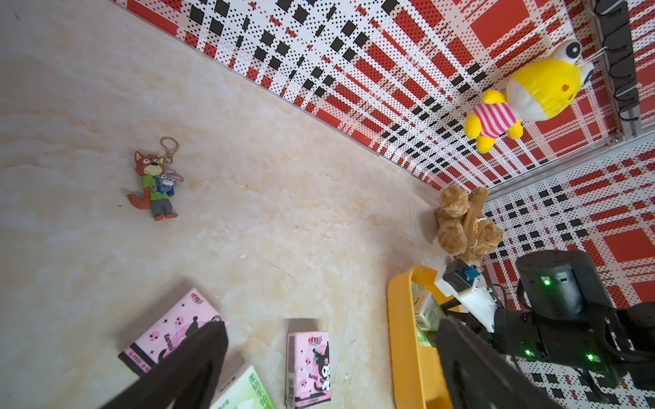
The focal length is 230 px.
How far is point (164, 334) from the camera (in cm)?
21.4
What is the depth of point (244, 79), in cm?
44.3
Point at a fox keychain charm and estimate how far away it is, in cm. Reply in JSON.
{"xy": [160, 181], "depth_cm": 26.8}
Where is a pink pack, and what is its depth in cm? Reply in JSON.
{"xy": [308, 347], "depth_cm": 29.6}
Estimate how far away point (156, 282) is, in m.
0.24
